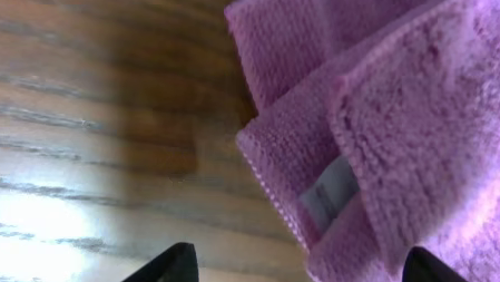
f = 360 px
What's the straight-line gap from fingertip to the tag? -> 2.0 centimetres
